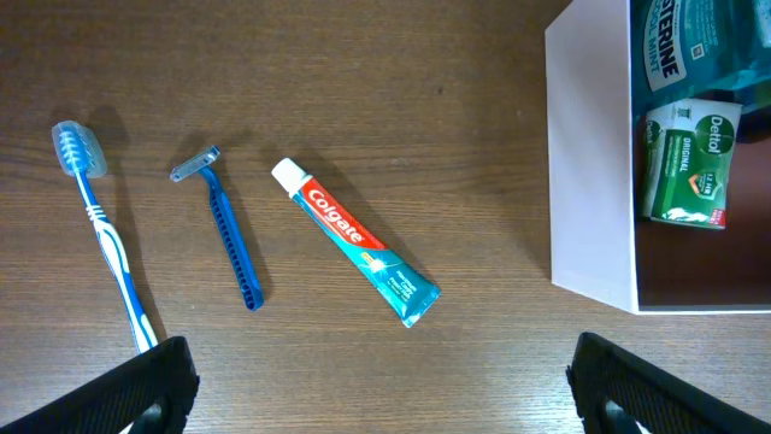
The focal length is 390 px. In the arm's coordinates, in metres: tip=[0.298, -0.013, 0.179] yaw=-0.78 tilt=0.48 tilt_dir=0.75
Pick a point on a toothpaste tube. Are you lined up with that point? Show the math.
Toothpaste tube: pixel (407, 291)
Going straight down, the gripper lands at: (378, 274)
Gap right in the picture ≈ 0.020 m
Gap up in the picture ≈ -0.012 m
Picture right, in the arm's axes = (cos(yaw), sin(yaw)) = (cos(-0.78), sin(-0.78)) = (0.711, -0.703)
Picture up, in the arm's axes = (-sin(yaw), cos(yaw)) = (0.703, 0.711)
Move = gap right · picture right + gap up · picture up = 0.020 · (0.711, -0.703) + (-0.012) · (0.703, 0.711) = (0.006, -0.023) m
Target = tip + move = (0.298, -0.013) + (0.006, -0.023) = (0.304, -0.036) m
Distance to move = √(0.006² + (-0.023)²) = 0.024 m
Lined up (within 0.02 m)? 0.024 ≥ 0.02, so no
